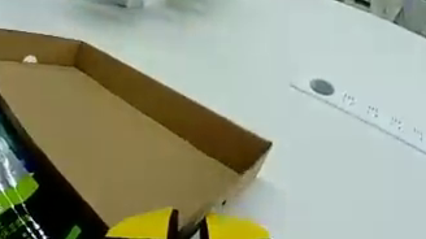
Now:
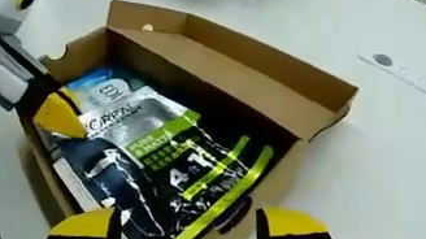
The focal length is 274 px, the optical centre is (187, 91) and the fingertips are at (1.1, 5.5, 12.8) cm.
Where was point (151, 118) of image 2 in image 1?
out of view
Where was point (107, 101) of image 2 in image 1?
out of view
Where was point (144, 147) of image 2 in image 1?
out of view
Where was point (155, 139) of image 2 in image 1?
out of view
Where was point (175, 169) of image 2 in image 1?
out of view
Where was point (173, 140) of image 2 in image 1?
[1, 218]
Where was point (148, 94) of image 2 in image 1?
[1, 148]
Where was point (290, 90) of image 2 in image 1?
[185, 143]
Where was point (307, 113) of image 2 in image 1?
[202, 175]
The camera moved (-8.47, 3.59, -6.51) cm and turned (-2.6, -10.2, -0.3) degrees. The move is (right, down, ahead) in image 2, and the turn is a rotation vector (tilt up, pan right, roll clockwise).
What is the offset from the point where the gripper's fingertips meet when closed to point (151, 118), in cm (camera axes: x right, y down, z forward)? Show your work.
In image 1: out of view, so can't triangulate
Estimated depth ≈ 24.9 cm
Right of the camera = (x - centre x) · depth / focal length = (151 - 187) · 24.9 / 274 = -3.3 cm
Down from the camera = (y - centre y) · depth / focal length = (118 - 91) · 24.9 / 274 = 2.5 cm
From the fingertips = (right, down, depth) - fingertips = (-3.3, 2.5, 24.9) - (1.1, 5.5, 12.8) = (-4.4, -3.0, 12.1) cm
Would the fingertips close on that exact spot? no
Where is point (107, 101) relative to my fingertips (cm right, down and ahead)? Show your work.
In image 1: out of view, so can't triangulate
Estimated depth ≈ 30.6 cm
Right of the camera ≈ -9.2 cm
Down from the camera ≈ 1.2 cm
From the fingertips = (right, down, depth) - fingertips = (-9.2, 1.2, 30.6) - (1.1, 5.5, 12.8) = (-10.3, -4.3, 17.8) cm
Would the fingertips close on that exact spot? no
